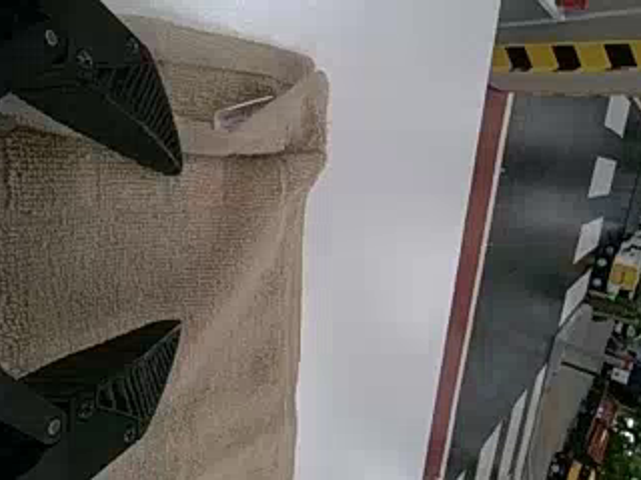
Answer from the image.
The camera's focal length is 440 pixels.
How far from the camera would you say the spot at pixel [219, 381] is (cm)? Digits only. 26.7
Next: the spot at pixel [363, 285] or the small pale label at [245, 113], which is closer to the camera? small pale label at [245, 113]
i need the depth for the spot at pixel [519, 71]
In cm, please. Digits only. 184.0
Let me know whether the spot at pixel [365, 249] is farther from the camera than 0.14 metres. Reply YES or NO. YES.
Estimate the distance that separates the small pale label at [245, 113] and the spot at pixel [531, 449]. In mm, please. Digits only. 7235
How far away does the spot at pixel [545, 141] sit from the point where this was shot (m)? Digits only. 3.527
